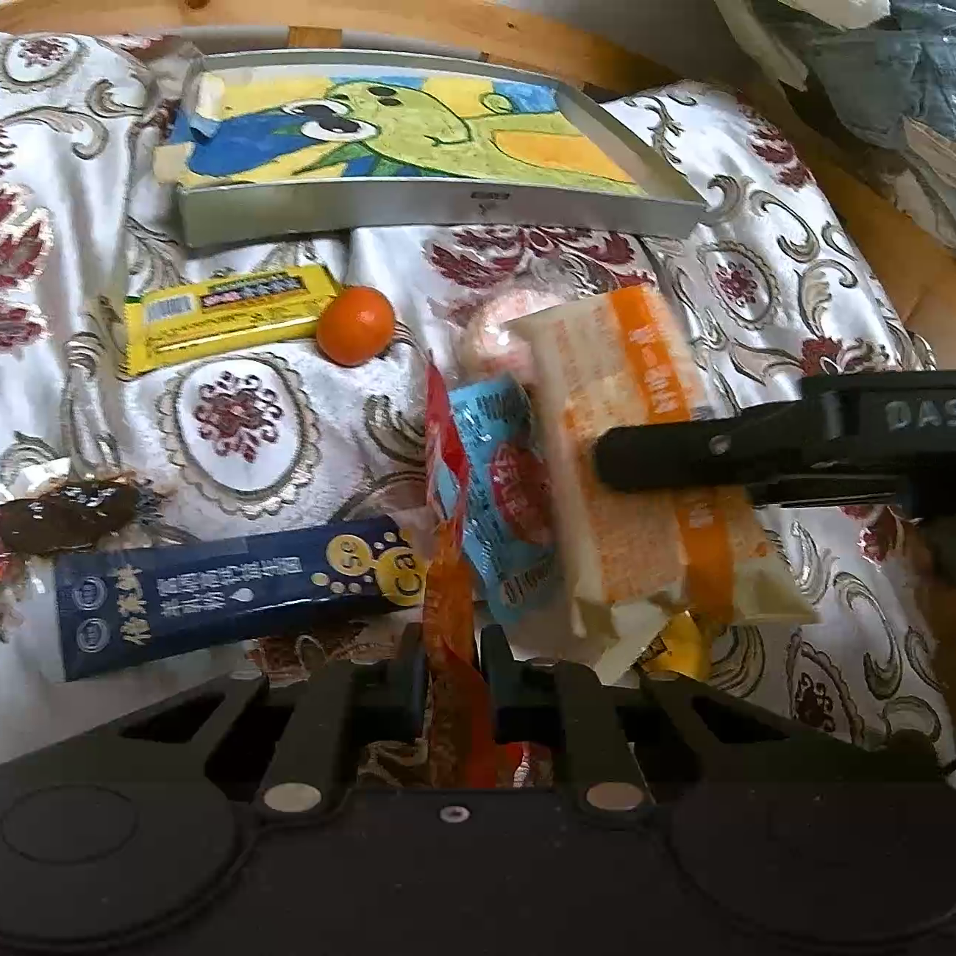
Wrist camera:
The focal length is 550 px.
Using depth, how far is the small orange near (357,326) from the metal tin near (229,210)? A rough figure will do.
About 103 mm, straight-line.

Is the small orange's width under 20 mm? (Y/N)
N

